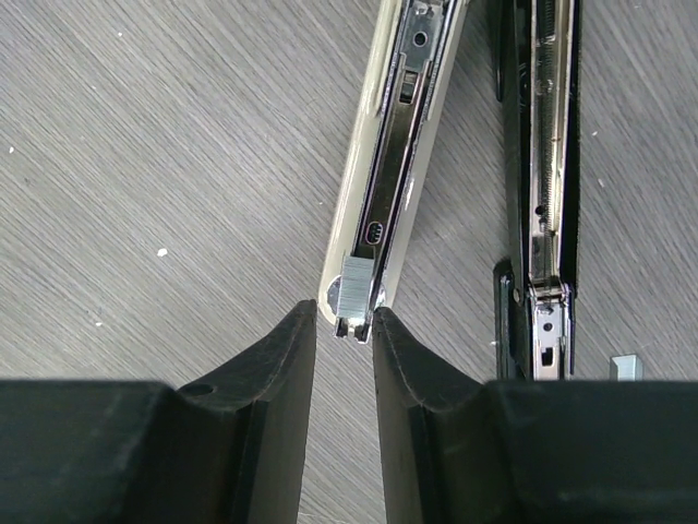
Question: What distance is pixel (74, 176) from the camera at? Answer in cm. A rough figure will do.
Answer: 20cm

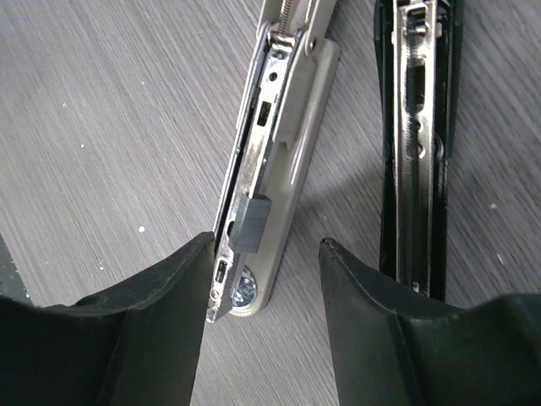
Question: What distance is pixel (336, 63) from the camera at? Answer in cm. A rough figure will do.
Answer: 15cm

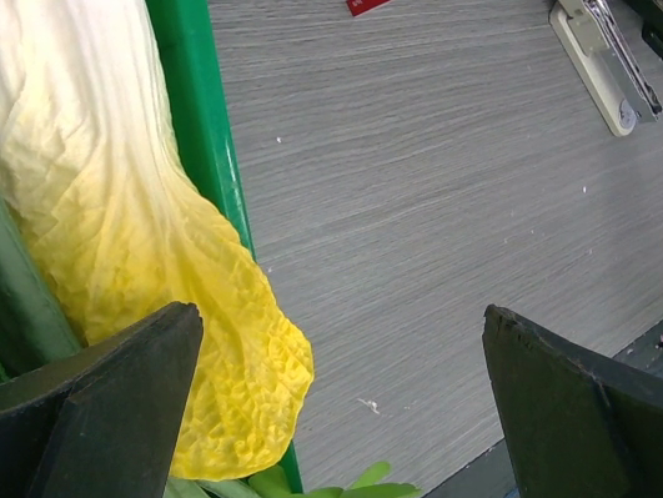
Question: What distance is pixel (337, 126) from the camera at? Answer in cm. A rough figure will do.
Answer: 29cm

